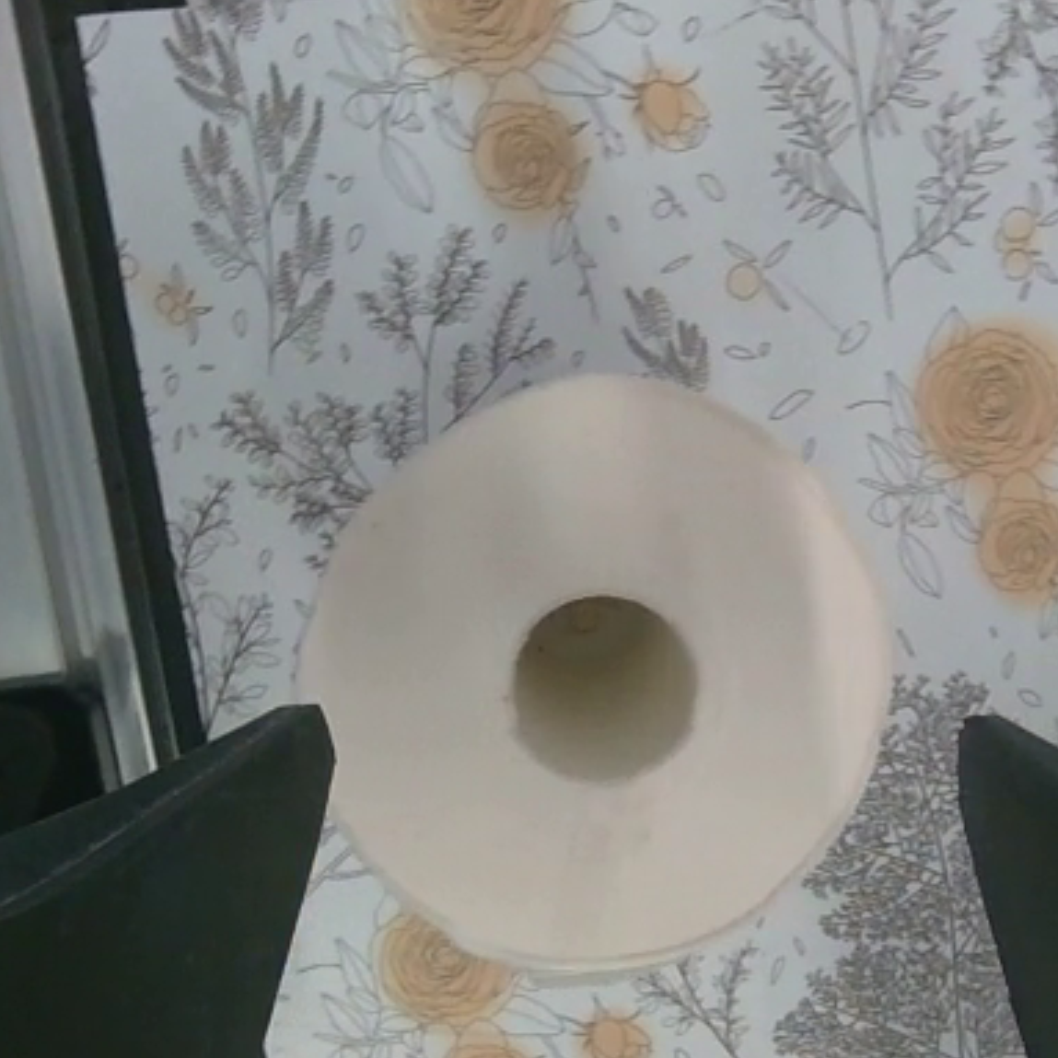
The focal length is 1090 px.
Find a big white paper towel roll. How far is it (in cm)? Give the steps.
Position in the image: (600, 653)
Edges: (388, 883), (804, 467)
Apparent size = √((804 − 388)² + (883 − 467)²) = 588 px
Physical size ≈ 10.7 cm
Distance from the camera = focal length × physical size ÷ apparent size = 1090 × 10.7 ÷ 588 = 19.8 cm
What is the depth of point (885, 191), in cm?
29.0
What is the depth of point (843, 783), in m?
0.204
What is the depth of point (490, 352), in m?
0.285
